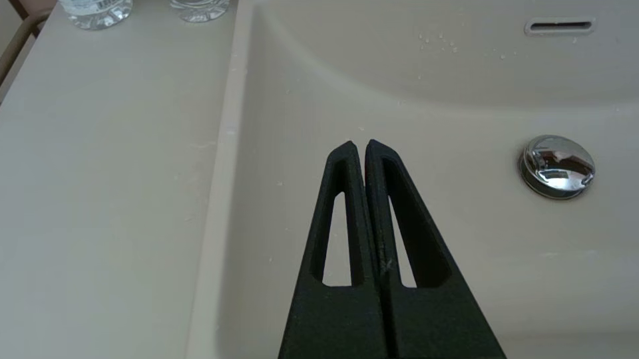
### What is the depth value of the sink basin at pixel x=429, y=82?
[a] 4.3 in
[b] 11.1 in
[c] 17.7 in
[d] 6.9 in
c

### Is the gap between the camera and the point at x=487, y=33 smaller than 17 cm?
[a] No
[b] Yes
a

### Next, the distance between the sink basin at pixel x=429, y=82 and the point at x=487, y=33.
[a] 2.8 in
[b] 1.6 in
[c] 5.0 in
a

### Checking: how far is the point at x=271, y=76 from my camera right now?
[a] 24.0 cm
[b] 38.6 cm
b

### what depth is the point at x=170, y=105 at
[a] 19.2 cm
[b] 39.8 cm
b

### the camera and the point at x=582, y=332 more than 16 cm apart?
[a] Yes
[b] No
a

